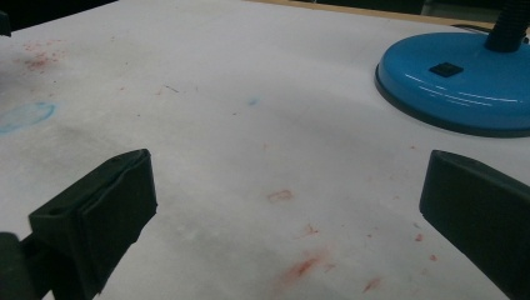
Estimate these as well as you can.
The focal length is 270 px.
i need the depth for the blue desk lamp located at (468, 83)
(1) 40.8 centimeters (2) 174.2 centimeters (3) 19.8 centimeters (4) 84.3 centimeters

(3)

